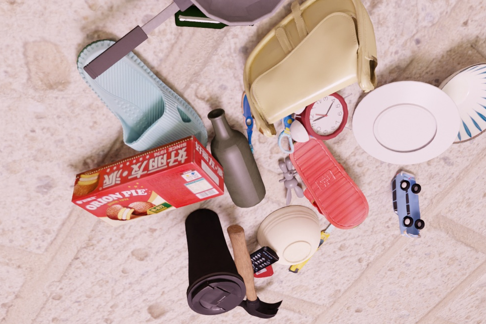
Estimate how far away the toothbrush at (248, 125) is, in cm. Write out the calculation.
Opposite edges: (242, 94), (253, 151)
Physical span across the line of sight ≈ 10.9 cm
Apparent span = √((253 - 242)² + (151 - 94)²) = 58 px
Focal length ≈ 460 px
Depth = focal length × physical span / apparent span = 460 × 10.9 / 58 = 86.4 cm
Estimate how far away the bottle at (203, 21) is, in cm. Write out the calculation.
Opposite edges: (174, 21), (228, 25)
Physical span across the line of sight ≈ 8.4 cm
Apparent span = √((228 - 174)² + (25 - 21)²) = 54 px
Depth = focal length × physical span / apparent span = 460 × 8.4 / 54 = 71.6 cm
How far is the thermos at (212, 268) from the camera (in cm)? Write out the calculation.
Opposite edges: (212, 210), (215, 314)
Physical span across the line of sight ≈ 20.4 cm
Apparent span = √((215 - 212)² + (314 - 210)²) = 104 px
Depth = focal length × physical span / apparent span = 460 × 20.4 / 104 = 90.2 cm
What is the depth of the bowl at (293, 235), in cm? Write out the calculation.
Opposite edges: (257, 234), (320, 234)
Physical span across the line of sight ≈ 14.3 cm
Apparent span = 320 - 257 = 63 px
Depth = focal length × physical span / apparent span = 460 × 14.3 / 63 = 104.4 cm
